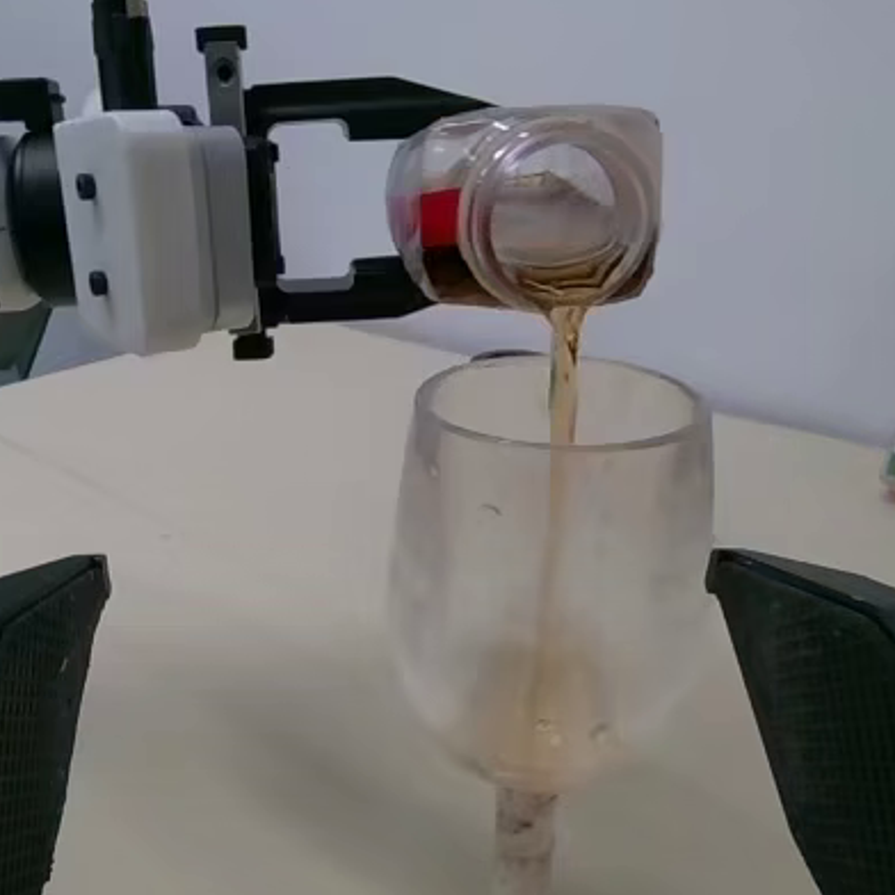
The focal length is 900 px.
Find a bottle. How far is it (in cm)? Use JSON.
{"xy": [526, 211], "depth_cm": 17.8}
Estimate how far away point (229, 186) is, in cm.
18.5
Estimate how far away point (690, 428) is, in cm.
17.8
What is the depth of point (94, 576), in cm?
9.7
